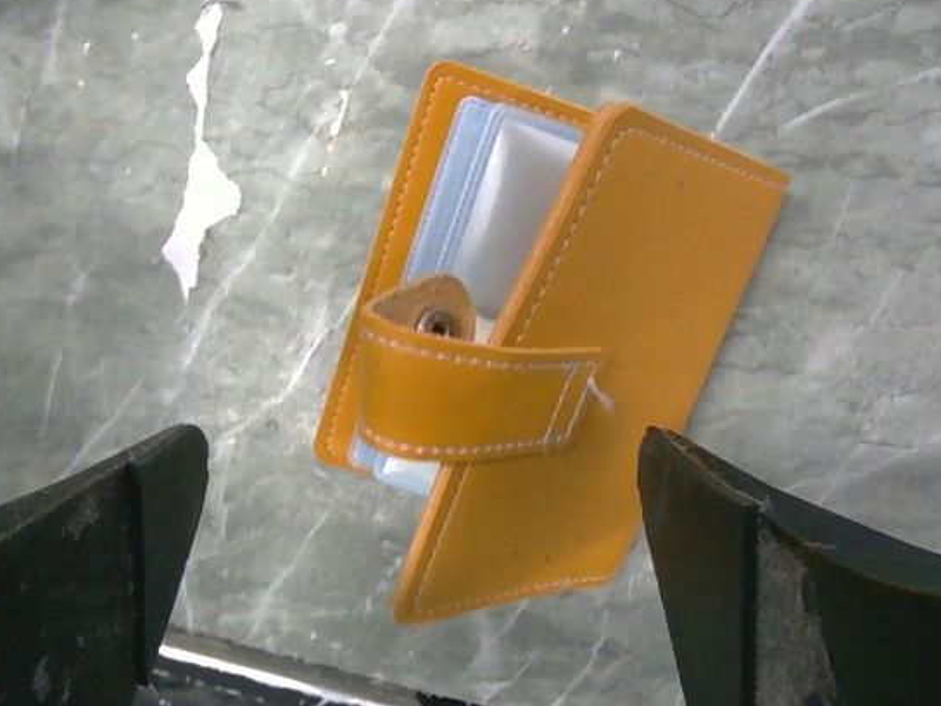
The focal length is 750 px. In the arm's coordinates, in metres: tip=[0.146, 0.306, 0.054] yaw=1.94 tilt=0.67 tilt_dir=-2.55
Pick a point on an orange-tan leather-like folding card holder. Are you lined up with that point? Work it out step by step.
Orange-tan leather-like folding card holder: at (513, 408)
Where the gripper would land if lowered straight down: (459, 389)
Gap right in the picture ~ 0.019 m
Gap up in the picture ~ 0.013 m, after correcting for the viewing angle (in raw pixels, the point is below the landing spot)
Picture right, in the arm's axes = (cos(yaw), sin(yaw)) = (cos(1.94), sin(1.94)) = (-0.361, 0.933)
Picture up, in the arm's axes = (-sin(yaw), cos(yaw)) = (-0.933, -0.361)
Move = gap right * picture right + gap up * picture up = 0.019 * (-0.361, 0.933) + 0.013 * (-0.933, -0.361) = (-0.019, 0.013) m
Goal = tip + move = (0.146, 0.306) + (-0.019, 0.013) = (0.127, 0.319) m
Distance to move = sqrt((-0.019)**2 + 0.013**2) = 0.023 m
Lined up (within 0.02 m)? 0.023 >= 0.02, so no
